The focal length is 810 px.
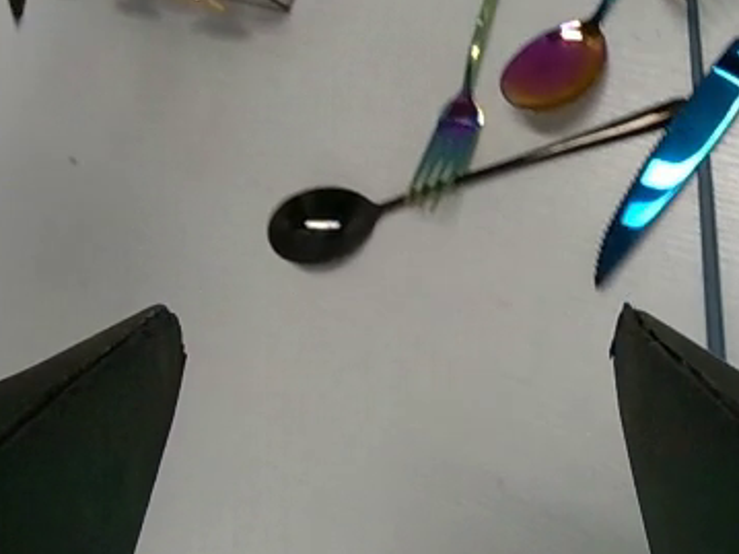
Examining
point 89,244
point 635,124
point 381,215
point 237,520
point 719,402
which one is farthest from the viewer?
point 89,244

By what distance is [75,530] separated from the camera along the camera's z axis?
11.0 centimetres

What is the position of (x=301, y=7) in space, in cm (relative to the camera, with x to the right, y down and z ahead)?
(-3.7, -14.8, 44.0)

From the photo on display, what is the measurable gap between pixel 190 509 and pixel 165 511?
18mm

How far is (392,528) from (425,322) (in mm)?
97

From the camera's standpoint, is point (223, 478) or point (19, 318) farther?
point (19, 318)

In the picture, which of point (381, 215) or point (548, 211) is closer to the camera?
point (548, 211)

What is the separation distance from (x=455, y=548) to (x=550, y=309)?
0.380ft

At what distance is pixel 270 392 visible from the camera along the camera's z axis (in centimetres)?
42.6

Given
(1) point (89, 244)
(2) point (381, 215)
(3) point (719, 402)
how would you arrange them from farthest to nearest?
1. (1) point (89, 244)
2. (2) point (381, 215)
3. (3) point (719, 402)

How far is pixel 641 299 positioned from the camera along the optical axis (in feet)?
1.092

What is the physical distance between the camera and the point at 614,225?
339 mm

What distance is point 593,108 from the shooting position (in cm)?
35.1

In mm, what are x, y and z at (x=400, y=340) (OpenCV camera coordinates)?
(15, 30, 390)

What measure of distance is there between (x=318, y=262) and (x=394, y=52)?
0.373 feet

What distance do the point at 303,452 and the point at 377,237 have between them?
114mm

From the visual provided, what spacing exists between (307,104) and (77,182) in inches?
6.94

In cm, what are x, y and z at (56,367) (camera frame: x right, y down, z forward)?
(-4.2, 1.2, 11.4)

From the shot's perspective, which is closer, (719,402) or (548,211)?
(719,402)

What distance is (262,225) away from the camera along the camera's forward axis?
1.440 feet

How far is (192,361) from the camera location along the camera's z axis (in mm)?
455

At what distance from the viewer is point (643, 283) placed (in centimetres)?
33.3

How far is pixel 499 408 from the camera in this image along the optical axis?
14.22 inches
